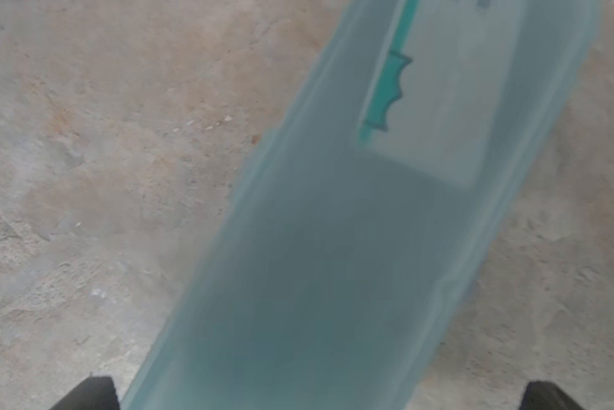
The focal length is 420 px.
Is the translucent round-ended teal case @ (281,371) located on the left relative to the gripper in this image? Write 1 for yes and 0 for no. 1
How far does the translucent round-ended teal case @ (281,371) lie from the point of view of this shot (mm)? roughly 129 millimeters
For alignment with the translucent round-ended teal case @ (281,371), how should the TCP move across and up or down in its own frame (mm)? left 12 millimeters / down 26 millimeters
